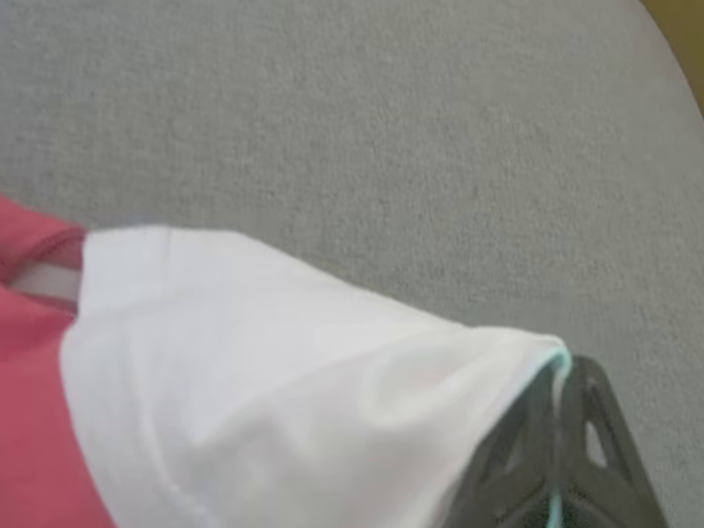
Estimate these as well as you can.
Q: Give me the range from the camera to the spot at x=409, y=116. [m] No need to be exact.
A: Approximately 0.31 m.
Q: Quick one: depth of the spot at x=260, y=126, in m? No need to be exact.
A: Approximately 0.29 m.
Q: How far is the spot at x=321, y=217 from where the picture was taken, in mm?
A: Approximately 268 mm.
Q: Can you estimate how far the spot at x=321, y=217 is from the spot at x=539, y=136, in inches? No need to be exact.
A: Approximately 5 in.
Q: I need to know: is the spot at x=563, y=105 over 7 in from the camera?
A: Yes.
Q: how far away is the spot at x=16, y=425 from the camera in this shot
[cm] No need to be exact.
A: Approximately 15 cm.
